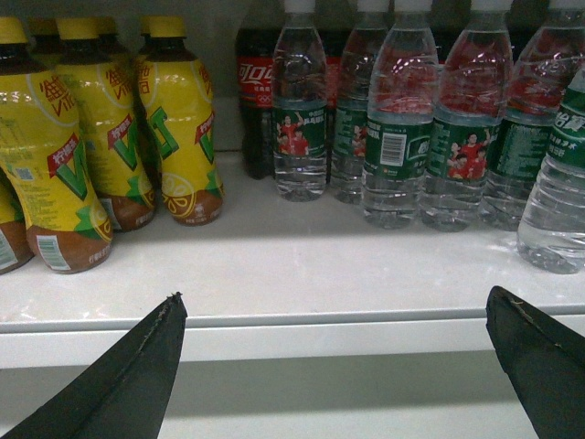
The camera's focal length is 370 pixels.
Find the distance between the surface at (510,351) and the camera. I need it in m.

0.090

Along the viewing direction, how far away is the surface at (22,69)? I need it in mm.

258

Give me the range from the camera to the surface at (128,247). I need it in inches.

14.6

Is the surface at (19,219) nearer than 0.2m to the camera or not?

No

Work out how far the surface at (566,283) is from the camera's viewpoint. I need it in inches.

12.6

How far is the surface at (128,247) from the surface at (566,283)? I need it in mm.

412

